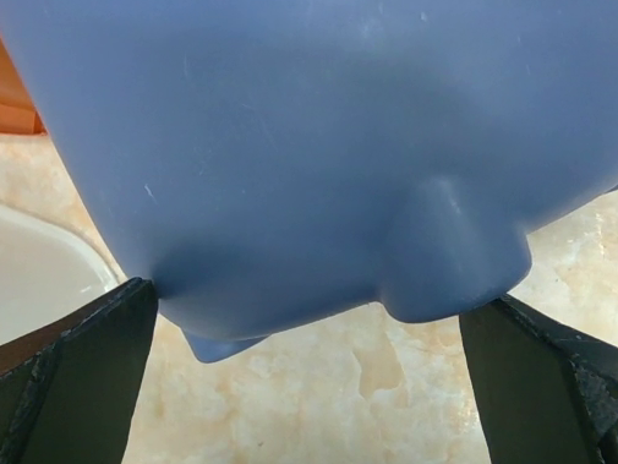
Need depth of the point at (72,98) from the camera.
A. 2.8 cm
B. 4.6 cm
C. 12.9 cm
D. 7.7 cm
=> C.
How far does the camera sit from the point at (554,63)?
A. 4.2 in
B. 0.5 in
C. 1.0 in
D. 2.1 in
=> A.
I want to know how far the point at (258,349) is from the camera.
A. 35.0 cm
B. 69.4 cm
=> A.
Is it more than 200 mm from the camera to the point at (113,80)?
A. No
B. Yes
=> A.
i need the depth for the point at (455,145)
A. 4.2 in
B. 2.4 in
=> A.
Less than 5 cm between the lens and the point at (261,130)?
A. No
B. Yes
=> A.
